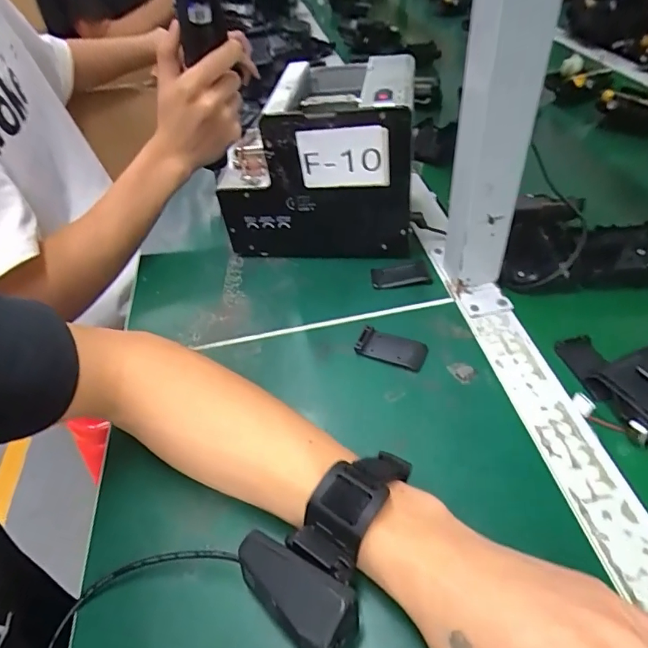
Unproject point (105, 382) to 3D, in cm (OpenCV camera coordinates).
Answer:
(-14.1, 3.8, 29.9)

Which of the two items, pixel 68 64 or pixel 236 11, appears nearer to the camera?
pixel 68 64

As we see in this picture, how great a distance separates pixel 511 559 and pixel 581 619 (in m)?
0.044

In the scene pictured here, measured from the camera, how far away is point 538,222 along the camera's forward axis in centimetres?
44.7

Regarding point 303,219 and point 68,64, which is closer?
point 303,219

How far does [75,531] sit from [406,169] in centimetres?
74.7

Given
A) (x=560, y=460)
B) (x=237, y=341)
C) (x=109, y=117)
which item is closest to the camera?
(x=560, y=460)

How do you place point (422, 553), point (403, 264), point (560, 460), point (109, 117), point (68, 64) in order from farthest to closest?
point (109, 117) → point (68, 64) → point (403, 264) → point (560, 460) → point (422, 553)

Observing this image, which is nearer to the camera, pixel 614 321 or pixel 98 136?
pixel 614 321

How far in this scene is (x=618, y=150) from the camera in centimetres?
65.9

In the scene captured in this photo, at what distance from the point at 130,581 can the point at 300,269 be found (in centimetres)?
29.4

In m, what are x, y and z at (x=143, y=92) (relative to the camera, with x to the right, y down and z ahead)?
(-0.322, -0.411, 0.825)

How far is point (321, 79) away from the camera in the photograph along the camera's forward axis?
0.477m

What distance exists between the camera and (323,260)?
467 mm

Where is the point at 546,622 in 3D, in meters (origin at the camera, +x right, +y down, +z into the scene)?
(0.093, 0.125, 0.194)

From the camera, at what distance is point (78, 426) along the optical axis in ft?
2.369

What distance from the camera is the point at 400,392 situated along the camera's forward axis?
35.4 centimetres

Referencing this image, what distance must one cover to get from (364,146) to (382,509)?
0.920 feet

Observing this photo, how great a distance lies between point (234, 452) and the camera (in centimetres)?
27.2

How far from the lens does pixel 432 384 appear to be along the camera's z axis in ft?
1.158

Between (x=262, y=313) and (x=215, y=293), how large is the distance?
6.8 centimetres

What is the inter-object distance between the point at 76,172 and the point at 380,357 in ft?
1.581

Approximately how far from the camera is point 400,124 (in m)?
0.372
